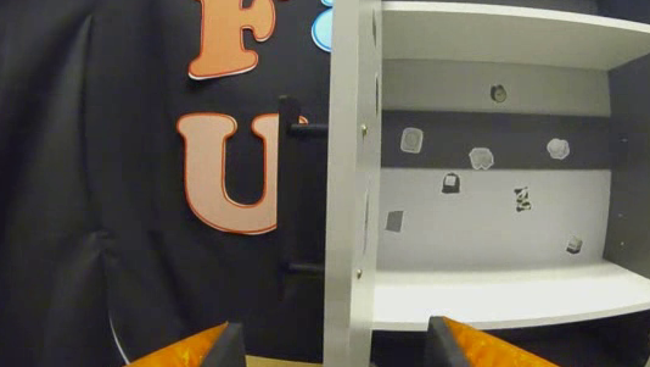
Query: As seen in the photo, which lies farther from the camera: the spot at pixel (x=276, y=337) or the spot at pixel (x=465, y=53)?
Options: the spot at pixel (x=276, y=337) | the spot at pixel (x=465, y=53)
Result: the spot at pixel (x=276, y=337)
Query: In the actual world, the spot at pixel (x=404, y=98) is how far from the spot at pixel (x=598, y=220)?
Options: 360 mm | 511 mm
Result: 511 mm
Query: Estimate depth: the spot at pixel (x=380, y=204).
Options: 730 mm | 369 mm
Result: 730 mm
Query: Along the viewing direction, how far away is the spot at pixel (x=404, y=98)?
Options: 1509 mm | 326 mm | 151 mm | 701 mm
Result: 701 mm
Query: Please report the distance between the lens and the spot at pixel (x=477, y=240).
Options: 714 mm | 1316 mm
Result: 714 mm
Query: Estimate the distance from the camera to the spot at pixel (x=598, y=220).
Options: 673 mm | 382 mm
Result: 673 mm
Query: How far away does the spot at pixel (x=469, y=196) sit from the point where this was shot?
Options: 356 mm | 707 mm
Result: 707 mm
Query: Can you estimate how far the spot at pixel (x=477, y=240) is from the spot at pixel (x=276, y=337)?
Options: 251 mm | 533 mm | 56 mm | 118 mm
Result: 533 mm
